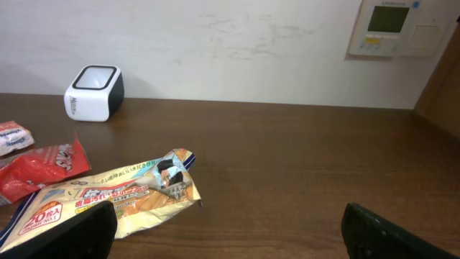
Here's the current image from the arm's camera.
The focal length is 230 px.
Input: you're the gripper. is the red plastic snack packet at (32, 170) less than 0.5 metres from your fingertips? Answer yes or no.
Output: yes
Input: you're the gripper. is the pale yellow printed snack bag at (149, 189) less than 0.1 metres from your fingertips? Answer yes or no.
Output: no
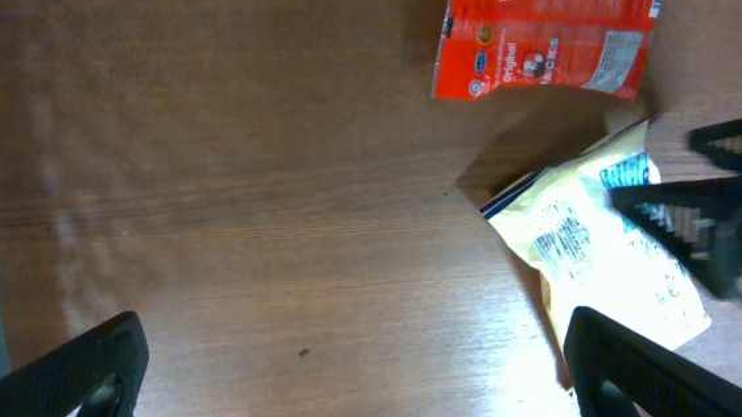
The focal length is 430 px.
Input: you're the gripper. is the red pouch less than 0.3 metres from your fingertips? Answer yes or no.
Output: yes
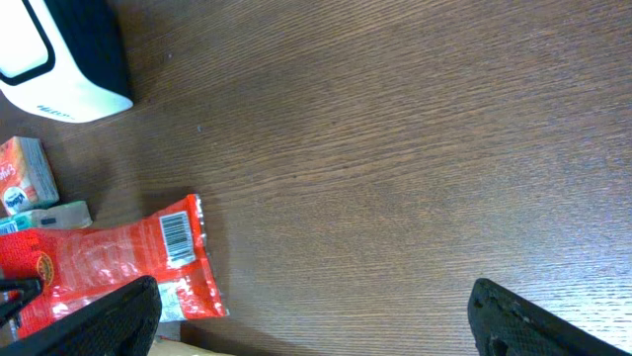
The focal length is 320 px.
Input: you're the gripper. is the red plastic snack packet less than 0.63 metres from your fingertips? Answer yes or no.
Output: yes
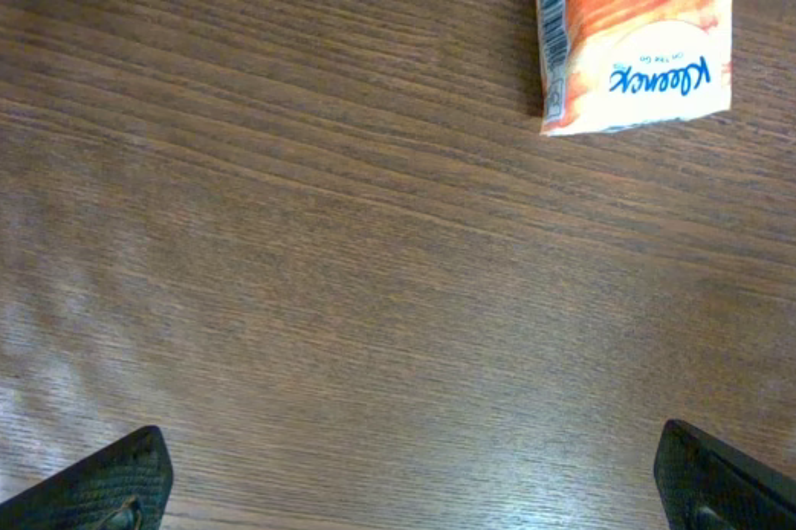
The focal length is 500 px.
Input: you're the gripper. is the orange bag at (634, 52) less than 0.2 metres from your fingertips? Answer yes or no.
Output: yes
